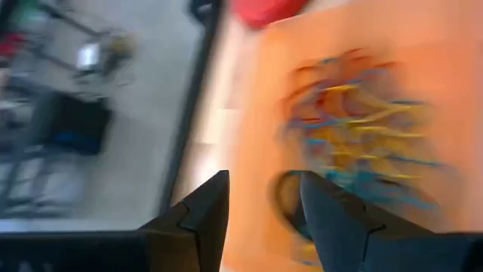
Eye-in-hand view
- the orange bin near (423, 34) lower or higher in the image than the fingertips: higher
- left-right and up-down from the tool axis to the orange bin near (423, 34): right 0.17 m; up 0.07 m
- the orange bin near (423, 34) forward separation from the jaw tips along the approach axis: 0.16 m
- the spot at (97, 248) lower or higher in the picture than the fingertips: lower
